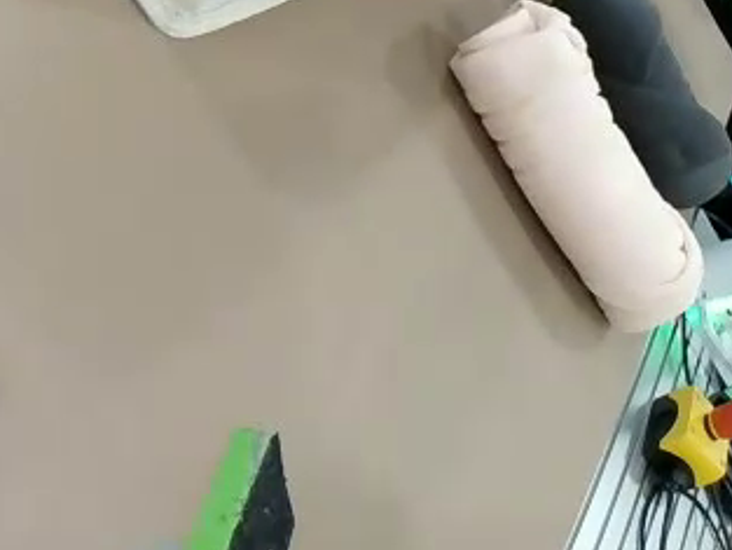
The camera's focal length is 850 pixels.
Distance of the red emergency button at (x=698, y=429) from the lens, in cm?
Around 78.4 centimeters.

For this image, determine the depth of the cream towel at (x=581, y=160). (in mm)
The camera is 480 millimeters from the cream towel at (x=581, y=160).

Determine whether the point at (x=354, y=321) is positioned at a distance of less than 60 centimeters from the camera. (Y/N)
Y

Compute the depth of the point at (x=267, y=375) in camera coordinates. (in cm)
Somewhere near 33.1 centimeters.

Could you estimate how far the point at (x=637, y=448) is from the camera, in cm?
About 79.9 centimeters from the camera.

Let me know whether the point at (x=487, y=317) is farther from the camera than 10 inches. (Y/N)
Y

